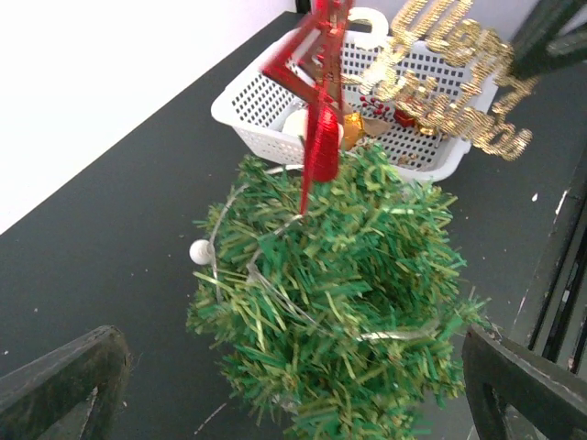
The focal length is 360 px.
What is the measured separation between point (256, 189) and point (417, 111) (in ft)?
0.322

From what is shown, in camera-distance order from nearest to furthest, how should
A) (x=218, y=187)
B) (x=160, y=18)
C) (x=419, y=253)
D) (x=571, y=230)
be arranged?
(x=419, y=253)
(x=571, y=230)
(x=218, y=187)
(x=160, y=18)

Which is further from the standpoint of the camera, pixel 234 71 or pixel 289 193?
pixel 234 71

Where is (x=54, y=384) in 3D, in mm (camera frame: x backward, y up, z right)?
(-68, -31, -46)

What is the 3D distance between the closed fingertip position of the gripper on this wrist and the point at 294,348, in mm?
72

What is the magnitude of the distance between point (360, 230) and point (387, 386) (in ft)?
0.243

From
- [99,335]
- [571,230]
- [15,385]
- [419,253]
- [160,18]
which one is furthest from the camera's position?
[160,18]

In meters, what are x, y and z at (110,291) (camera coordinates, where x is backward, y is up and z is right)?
(-0.484, -0.094, -0.249)

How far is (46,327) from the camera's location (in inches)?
18.35

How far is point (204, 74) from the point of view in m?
0.776

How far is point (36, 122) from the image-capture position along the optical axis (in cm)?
55.9

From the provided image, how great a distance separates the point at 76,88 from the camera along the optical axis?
58.6cm

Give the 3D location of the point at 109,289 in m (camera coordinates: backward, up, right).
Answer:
(-0.487, -0.091, -0.252)

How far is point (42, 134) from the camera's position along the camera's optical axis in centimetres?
57.4

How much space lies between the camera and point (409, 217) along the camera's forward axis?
0.188 m

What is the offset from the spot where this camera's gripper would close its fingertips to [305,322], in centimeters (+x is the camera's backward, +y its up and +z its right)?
(-6.0, -1.0, 0.4)

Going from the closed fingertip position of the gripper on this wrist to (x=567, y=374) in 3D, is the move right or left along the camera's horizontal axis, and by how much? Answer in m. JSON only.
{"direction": "right", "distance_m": 0.051}

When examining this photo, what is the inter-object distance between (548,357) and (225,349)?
34.4 centimetres

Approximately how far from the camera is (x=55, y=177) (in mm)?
617

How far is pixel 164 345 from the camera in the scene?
429 mm

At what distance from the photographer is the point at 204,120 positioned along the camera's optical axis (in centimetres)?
67.7

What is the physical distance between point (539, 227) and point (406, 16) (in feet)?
1.258

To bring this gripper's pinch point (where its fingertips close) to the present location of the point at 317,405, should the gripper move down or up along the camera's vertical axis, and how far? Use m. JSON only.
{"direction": "down", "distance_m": 0.054}

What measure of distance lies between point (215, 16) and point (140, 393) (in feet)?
2.337

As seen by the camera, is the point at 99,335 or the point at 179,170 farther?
the point at 179,170

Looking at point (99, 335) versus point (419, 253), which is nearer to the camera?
point (99, 335)

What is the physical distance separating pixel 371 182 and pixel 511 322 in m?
0.322
